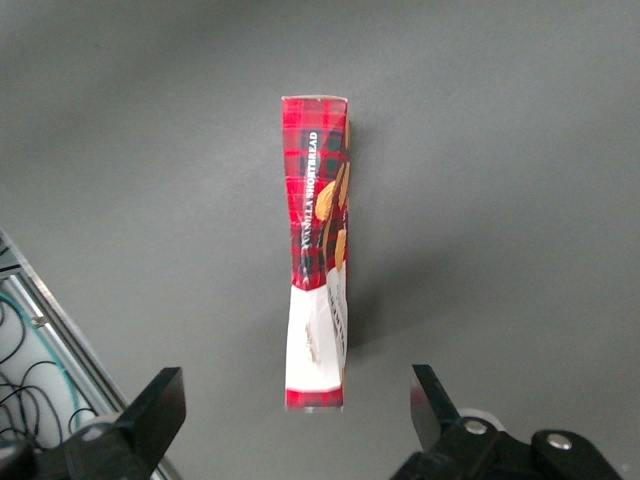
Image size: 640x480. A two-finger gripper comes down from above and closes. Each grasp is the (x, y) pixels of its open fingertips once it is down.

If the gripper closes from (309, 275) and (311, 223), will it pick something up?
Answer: No

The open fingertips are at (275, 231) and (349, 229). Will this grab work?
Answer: Yes

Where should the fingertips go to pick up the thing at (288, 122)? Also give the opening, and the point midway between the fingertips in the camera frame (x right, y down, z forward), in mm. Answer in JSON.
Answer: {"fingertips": [[279, 257], [342, 258]], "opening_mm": 45, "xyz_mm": [-8, 9, 279]}

